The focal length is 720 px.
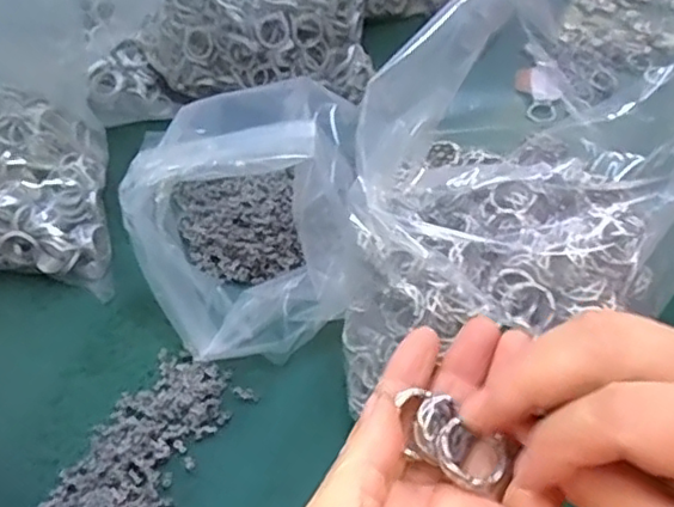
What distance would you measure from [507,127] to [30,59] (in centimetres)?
36.3

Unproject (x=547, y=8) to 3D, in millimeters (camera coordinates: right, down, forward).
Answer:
(185, -215, 632)

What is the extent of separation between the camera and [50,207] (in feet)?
1.43

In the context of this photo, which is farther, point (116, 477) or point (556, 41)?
point (556, 41)

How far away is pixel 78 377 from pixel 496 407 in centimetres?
27.6

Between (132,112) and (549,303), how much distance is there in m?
0.35

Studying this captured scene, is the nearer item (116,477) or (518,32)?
(116,477)

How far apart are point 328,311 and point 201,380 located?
0.08 meters

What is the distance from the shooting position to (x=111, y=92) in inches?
21.03

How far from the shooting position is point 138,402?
0.39 m

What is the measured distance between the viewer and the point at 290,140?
358mm

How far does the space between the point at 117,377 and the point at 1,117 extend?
19.2 centimetres

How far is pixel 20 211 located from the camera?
16.79 inches

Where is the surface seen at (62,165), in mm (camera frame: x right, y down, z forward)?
(-173, -55, 453)

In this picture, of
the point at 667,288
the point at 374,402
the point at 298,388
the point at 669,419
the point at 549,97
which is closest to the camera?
the point at 669,419

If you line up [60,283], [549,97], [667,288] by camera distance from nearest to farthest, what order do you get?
1. [667,288]
2. [60,283]
3. [549,97]

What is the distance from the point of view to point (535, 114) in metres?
0.56

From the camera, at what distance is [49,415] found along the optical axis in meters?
0.39

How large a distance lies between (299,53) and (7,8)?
0.23 m

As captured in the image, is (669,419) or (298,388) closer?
(669,419)

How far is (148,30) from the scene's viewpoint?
1.824 ft

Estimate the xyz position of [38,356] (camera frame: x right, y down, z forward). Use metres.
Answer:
(-0.172, 0.060, 0.415)

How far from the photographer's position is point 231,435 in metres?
0.39
